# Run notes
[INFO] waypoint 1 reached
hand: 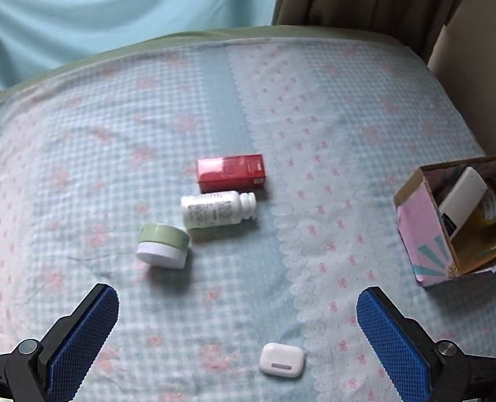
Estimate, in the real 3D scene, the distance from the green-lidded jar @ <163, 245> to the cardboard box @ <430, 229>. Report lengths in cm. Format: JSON {"estimate_cm": 37.3}
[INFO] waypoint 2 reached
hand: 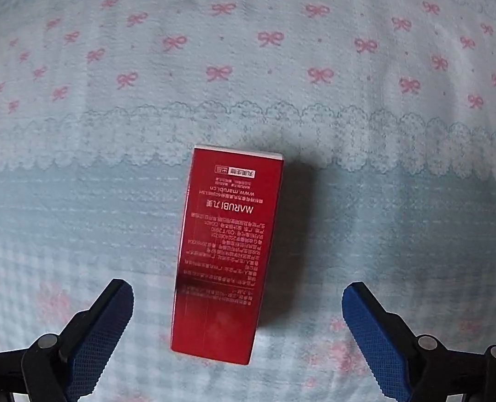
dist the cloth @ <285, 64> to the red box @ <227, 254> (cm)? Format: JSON {"estimate_cm": 11.2}
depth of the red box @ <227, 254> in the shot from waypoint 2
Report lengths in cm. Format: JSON {"estimate_cm": 11.8}
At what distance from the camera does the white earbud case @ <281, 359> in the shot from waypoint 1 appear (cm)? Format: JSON {"estimate_cm": 32.7}
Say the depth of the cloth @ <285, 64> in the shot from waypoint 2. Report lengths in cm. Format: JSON {"estimate_cm": 15.1}
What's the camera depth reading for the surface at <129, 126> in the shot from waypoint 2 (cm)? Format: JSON {"estimate_cm": 15.8}
